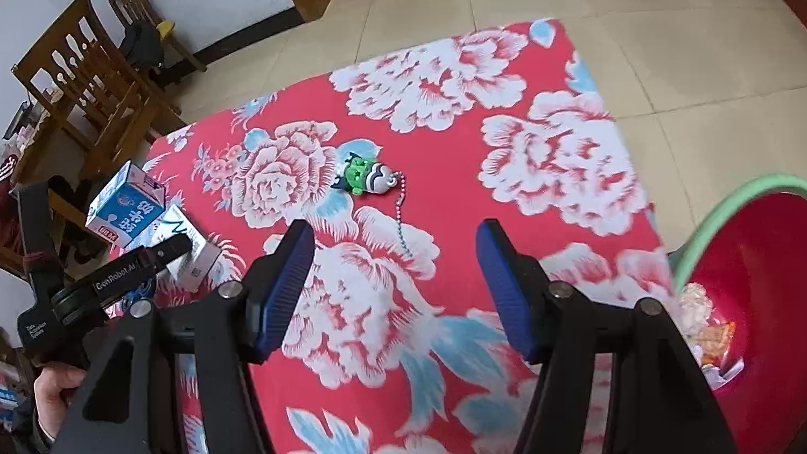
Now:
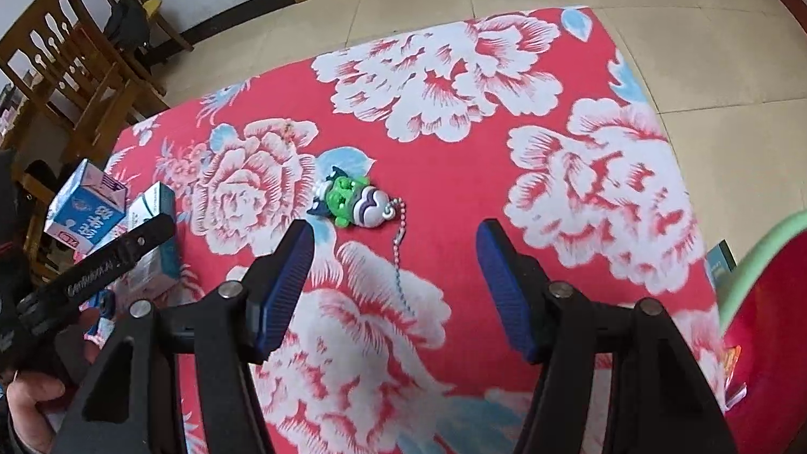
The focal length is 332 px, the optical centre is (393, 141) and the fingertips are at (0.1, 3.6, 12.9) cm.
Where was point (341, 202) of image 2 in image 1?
[357, 175]
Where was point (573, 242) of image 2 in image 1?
[531, 197]
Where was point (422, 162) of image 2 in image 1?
[418, 146]
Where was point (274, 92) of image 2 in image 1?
[298, 101]
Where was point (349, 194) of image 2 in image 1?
[362, 169]
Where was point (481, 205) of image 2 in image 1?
[461, 175]
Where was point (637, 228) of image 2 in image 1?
[584, 186]
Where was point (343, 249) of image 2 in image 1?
[359, 212]
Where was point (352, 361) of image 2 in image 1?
[366, 296]
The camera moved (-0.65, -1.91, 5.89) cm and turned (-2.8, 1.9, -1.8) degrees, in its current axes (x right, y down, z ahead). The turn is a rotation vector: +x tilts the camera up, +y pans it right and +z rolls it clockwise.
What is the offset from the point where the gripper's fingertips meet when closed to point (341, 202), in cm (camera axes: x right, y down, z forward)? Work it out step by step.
In image 1: (357, 175)
Lens distortion: small
Without the rotation = (357, 175) rotated by (2.8, -1.9, 1.8) degrees = (345, 157)
Shift in y = 157 - 202 = -45 px
Pixels from centre = 157 - 141 = 16 px
Depth = (focal length * move down - pixels from centre * move ahead) / shift = (332 * (-1.91) - 16 * 5.89) / (-45) = (-634.12 - 94.24) / (-45) = -728.36 / (-45) = 16.2 cm
Right of the camera = (x - centre x) * depth / focal length = (341 - 393) * 16.2 / 332 = -2.5 cm
Down from the camera = (y - centre y) * depth / focal length = (202 - 141) * 16.2 / 332 = 3.0 cm
From the fingertips = (right, down, depth) - fingertips = (-2.5, 3.0, 16.2) - (0.1, 3.6, 12.9) = (-2.6, -0.6, 3.3) cm
Between the fingers? no
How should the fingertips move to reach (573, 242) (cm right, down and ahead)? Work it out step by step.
In image 1: (531, 197)
Lens distortion: too large to triangulate
Estimated depth: about 13.0 cm
Right of the camera: about 8.2 cm
Down from the camera: about 4.6 cm
From the fingertips = (right, down, depth) - fingertips = (8.2, 4.6, 13.0) - (0.1, 3.6, 12.9) = (8.1, 1.0, 0.1) cm
Between the fingers? no
